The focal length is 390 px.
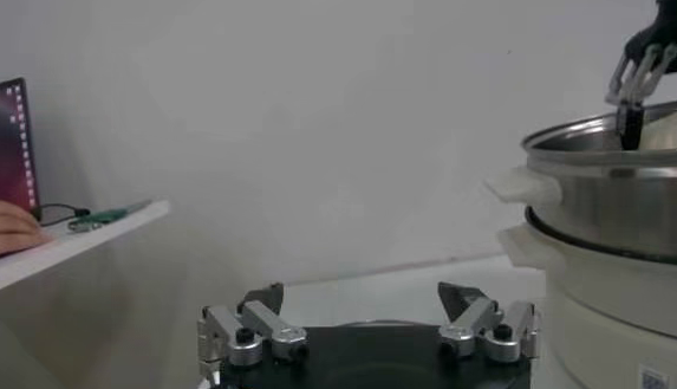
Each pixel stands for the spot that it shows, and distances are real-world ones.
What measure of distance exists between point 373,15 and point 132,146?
0.49 metres

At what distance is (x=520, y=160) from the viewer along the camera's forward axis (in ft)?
2.06

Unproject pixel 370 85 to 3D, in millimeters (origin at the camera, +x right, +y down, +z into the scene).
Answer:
(52, -178, 638)

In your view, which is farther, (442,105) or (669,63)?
(442,105)

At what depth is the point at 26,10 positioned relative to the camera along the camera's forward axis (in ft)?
2.30

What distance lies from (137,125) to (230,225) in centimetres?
24.9

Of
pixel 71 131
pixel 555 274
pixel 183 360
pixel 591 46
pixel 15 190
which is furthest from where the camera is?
pixel 183 360

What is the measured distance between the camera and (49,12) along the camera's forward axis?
69.7cm

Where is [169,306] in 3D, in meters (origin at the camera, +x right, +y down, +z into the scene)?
(-0.339, 0.225, 0.774)

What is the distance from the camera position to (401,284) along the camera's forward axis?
0.63 metres

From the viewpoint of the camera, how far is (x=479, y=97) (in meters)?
0.62

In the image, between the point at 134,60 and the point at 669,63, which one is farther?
the point at 134,60

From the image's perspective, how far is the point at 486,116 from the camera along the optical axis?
0.62 m

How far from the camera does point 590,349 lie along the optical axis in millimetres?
313

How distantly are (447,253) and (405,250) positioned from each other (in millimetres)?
72

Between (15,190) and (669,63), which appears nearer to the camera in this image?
(669,63)

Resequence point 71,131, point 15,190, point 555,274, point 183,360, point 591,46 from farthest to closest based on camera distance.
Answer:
1. point 183,360
2. point 71,131
3. point 15,190
4. point 591,46
5. point 555,274

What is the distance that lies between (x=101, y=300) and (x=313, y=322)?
1.667 feet

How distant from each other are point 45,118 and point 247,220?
0.44 meters

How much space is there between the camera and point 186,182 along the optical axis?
720 millimetres

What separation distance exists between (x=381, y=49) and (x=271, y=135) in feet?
0.77

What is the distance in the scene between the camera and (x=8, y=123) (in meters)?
0.66

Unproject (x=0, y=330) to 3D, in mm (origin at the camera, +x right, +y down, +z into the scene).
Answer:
(-741, 297, 845)
